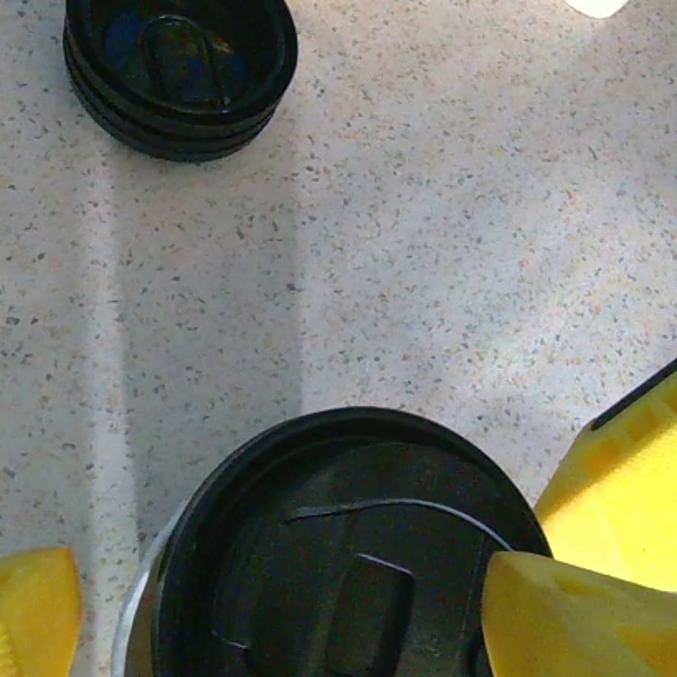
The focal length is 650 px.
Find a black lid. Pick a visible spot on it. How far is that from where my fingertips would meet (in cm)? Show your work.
Where the fingertips would meet: at (279, 585), depth ≈ 9.3 cm
Black lid: at (180, 40), depth ≈ 26.1 cm
Forward = object depth - fingertip depth = 26.1 - 9.3 = 16.8 cm
Right of the fingertips ≈ -3.8 cm
Down from the fingertips ≈ -16.0 cm
Distance = √(forward² + right² + down²) = √(16.8² + (-3.8)² + (-16.0)²) = 23.5 cm
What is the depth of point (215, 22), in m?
0.268
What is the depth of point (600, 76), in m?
0.357
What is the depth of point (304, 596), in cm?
11.6
